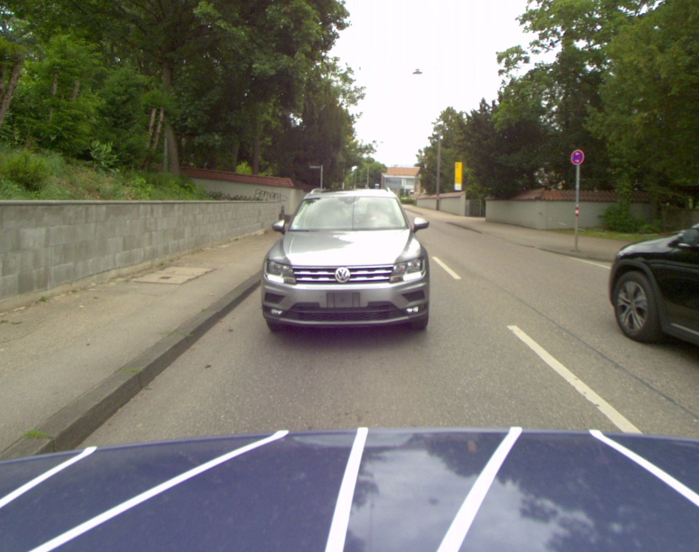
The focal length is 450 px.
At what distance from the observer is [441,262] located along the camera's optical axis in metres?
11.0

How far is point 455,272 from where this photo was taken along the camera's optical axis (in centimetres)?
958

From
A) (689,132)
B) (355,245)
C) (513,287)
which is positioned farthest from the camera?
(689,132)

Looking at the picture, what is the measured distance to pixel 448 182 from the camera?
181ft

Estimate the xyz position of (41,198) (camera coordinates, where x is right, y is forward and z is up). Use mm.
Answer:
(-4836, 7202, 1262)

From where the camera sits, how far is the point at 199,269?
9407 mm

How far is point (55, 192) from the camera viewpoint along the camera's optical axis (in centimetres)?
785

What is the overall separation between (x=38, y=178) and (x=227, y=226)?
5931mm

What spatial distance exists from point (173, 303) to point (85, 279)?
1.31 metres

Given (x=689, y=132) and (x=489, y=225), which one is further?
(x=489, y=225)

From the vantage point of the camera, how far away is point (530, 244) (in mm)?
16281

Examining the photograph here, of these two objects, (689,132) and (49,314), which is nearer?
(49,314)

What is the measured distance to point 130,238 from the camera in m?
7.68

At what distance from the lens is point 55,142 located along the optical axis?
374 inches

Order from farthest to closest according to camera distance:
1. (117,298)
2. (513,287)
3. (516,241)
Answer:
1. (516,241)
2. (513,287)
3. (117,298)

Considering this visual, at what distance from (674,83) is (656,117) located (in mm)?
958

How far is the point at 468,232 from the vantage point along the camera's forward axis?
21.8 meters

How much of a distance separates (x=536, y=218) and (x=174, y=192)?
651 inches

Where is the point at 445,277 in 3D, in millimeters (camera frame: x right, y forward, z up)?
(1910, 9039, 19)

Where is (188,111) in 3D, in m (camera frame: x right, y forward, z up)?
(-6.03, 16.45, 6.18)

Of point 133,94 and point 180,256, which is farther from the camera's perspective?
point 133,94

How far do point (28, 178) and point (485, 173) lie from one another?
24.9 metres

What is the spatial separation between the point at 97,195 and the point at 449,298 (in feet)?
25.7
